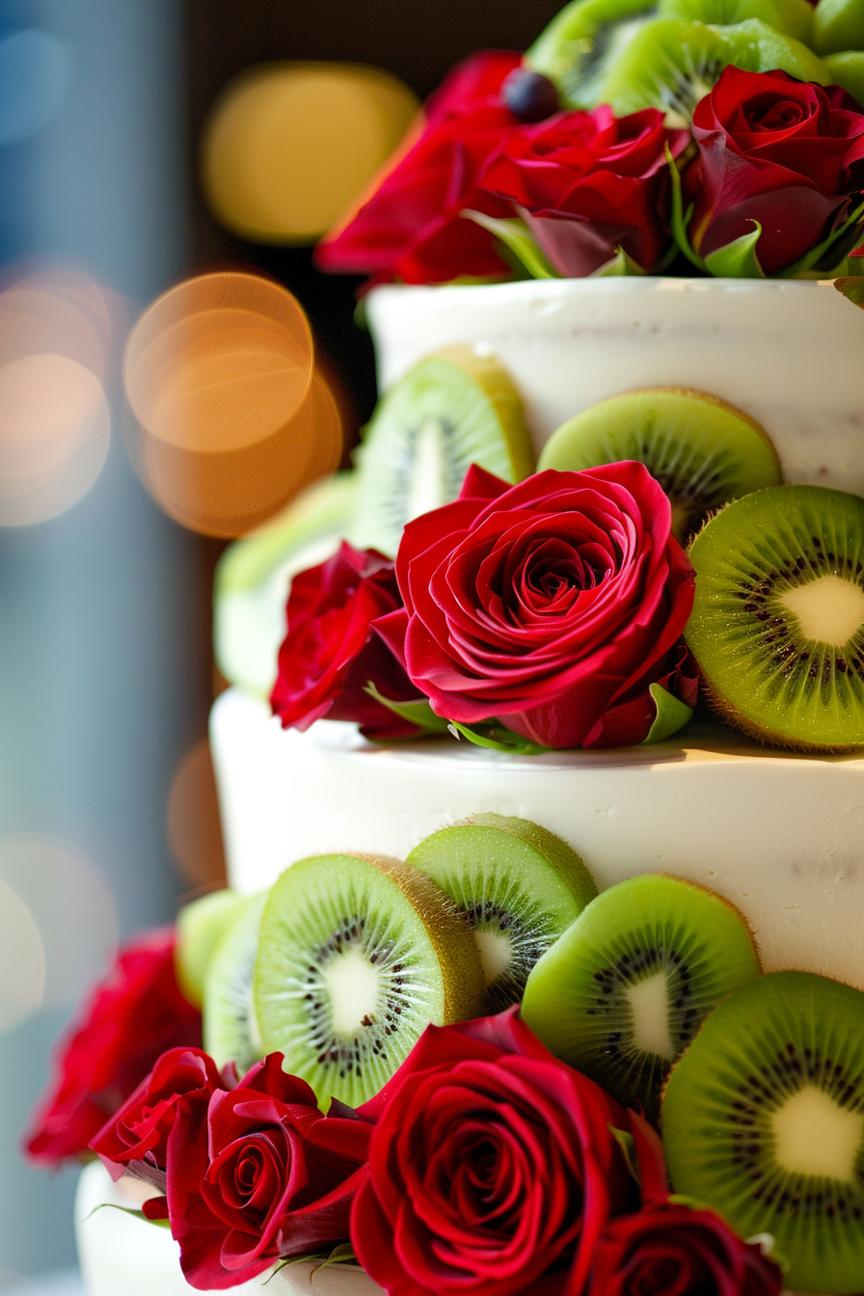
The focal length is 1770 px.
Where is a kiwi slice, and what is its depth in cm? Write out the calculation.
Pixel: (359, 969)
Opposite edges: (315, 1092), (400, 861)
Size in pixels = √((400 − 315)² + (1092 − 861)²) = 246 px
Physical size ≈ 5.1 cm
Distance = focal length × physical size ÷ size in pixels = 1770 × 5.1 ÷ 246 = 36.7 cm
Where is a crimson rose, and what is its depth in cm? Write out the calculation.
Pixel: (543, 602)
Opposite edges: (391, 643), (688, 562)
Size in pixels = √((688 − 391)² + (643 − 562)²) = 308 px
Physical size ≈ 6.0 cm
Distance = focal length × physical size ÷ size in pixels = 1770 × 6.0 ÷ 308 = 34.5 cm
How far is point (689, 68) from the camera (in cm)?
39.4
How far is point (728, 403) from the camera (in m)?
0.379
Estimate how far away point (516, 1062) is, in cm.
32.5
